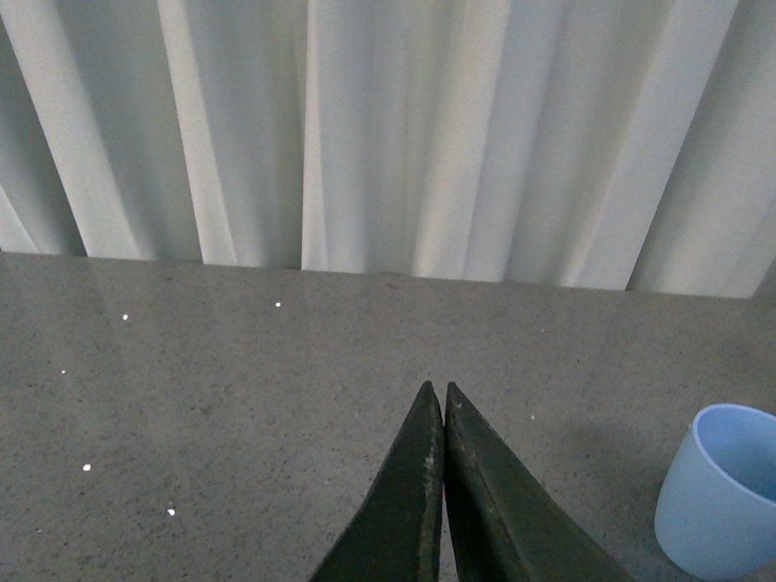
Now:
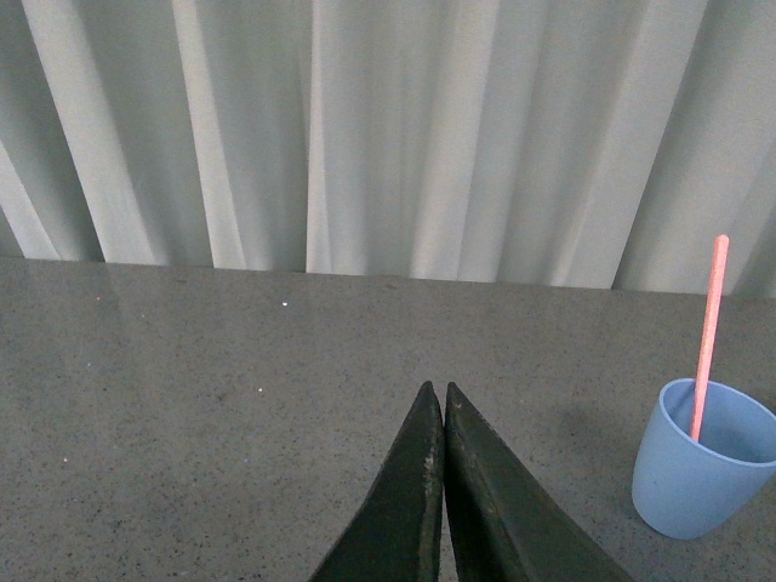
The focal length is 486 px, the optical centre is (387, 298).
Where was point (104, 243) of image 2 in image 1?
[86, 236]
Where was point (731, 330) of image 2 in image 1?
[754, 337]
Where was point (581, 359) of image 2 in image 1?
[595, 369]
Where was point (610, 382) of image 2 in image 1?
[627, 395]
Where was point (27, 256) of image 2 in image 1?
[4, 249]
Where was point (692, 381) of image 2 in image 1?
[727, 407]
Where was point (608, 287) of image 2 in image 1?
[622, 289]
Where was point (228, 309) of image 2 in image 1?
[217, 310]
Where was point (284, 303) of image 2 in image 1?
[277, 304]
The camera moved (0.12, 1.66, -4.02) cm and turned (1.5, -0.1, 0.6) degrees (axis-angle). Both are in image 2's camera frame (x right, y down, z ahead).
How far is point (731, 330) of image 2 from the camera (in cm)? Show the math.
Same point in image 1: (754, 337)
Lens distortion: small
Without the rotation = (754, 337) rotated by (-1.5, 0.1, -0.6) degrees = (757, 346)
Shift in x = 757 - 731 = 26 px
Pixels from centre = 757 - 387 = 370 px
Depth = (focal length × move right - pixels from centre × move ahead) / shift = (486 × 0.12 - 370 × (-4.02)) / 26 = (58.32 - (-1487.4)) / 26 = 1545.72 / 26 = 59.5 cm
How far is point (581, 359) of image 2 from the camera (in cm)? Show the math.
Same point in image 1: (595, 369)
Lens distortion: small
Without the rotation = (595, 369) rotated by (-1.5, 0.1, -0.6) degrees = (598, 380)
Shift in y = 380 - 359 = 21 px
Pixels from centre = 380 - 298 = 82 px
Depth = (focal length × move down - pixels from centre × move ahead) / shift = (486 × 1.66 - 82 × (-4.02)) / 21 = (806.76 - (-329.64)) / 21 = 1136.4 / 21 = 54.1 cm
